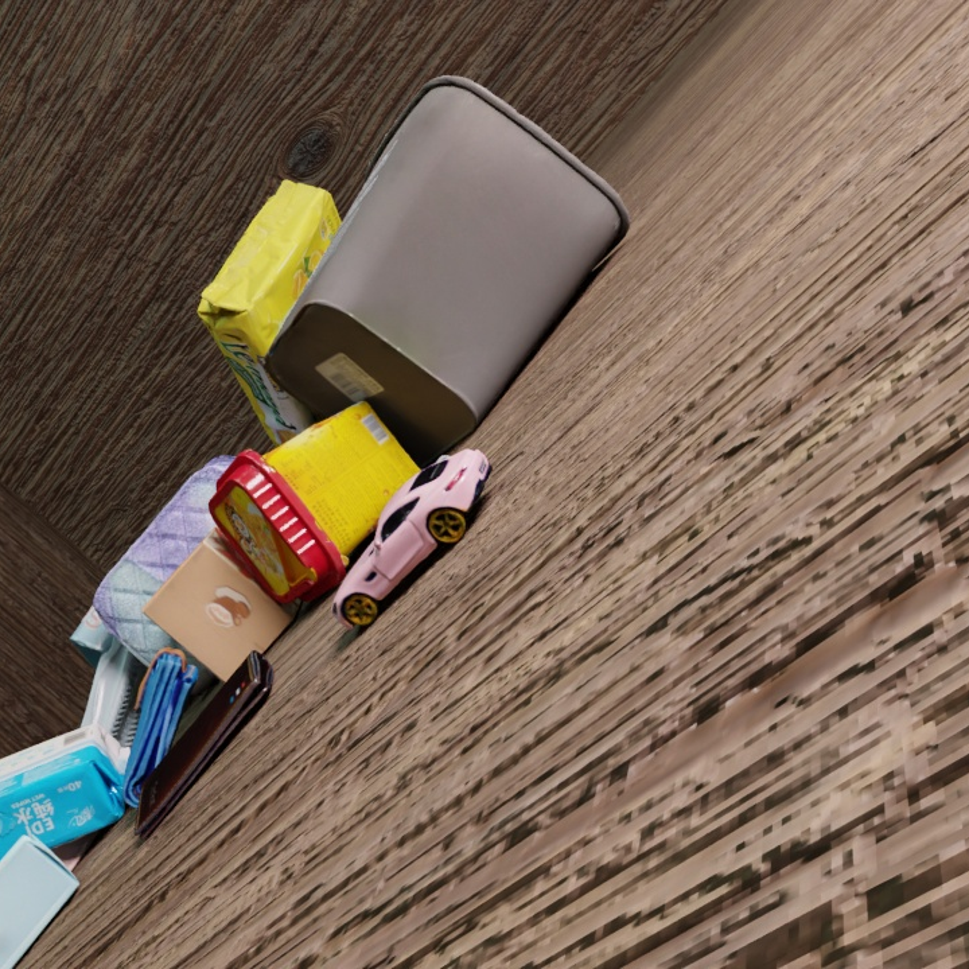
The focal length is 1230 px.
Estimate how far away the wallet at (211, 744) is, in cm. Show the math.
Edges: (270, 664), (137, 819)
True size ≈ 13.1 cm
Size in the image = √((270 − 137)² + (819 − 664)²) = 204 px
Depth = focal length × true size ÷ size in the image = 1230 × 13.1 ÷ 204 = 79.0 cm
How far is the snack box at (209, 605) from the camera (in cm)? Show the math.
Edges: (176, 568), (266, 650)
True size ≈ 9.6 cm
Size in the image = √((266 − 176)² + (650 − 568)²) = 122 px
Depth = focal length × true size ÷ size in the image = 1230 × 9.6 ÷ 122 = 96.8 cm
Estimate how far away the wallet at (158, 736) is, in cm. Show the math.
Edges: (183, 652), (123, 801)
True size ≈ 11.8 cm
Size in the image = √((183 − 123)² + (801 − 652)²) = 161 px
Depth = focal length × true size ÷ size in the image = 1230 × 11.8 ÷ 161 = 90.1 cm
